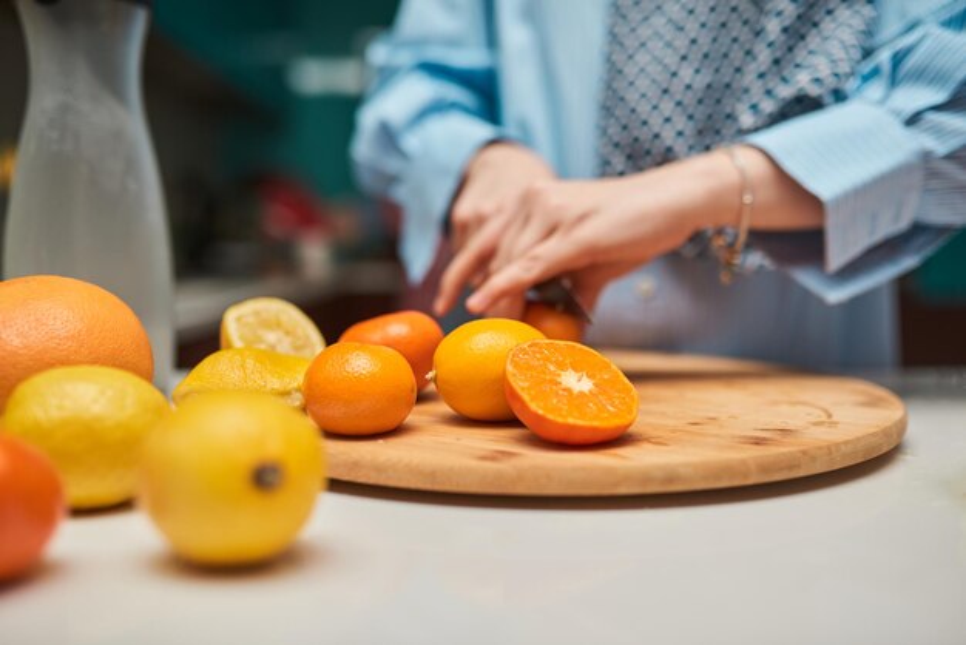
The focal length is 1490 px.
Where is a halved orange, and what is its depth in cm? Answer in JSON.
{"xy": [568, 392], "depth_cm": 68.0}
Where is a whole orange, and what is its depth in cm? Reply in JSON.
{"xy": [479, 366], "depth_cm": 71.1}
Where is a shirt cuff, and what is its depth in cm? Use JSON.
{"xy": [851, 173], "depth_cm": 87.1}
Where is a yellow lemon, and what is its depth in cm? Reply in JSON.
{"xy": [232, 477], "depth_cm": 51.8}
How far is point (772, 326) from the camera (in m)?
1.07
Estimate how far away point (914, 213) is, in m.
0.91
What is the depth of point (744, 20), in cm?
97.3
